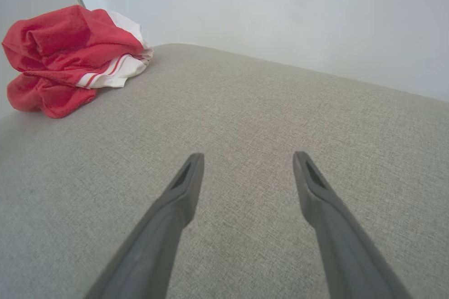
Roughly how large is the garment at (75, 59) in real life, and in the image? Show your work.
True span ≈ 18.0 cm
Edges: (19, 75), (144, 40)
Apparent span = √((144 − 19)² + (75 − 40)²) = 130 px
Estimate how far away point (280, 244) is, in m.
0.16
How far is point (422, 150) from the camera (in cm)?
21.8
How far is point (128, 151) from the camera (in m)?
0.25
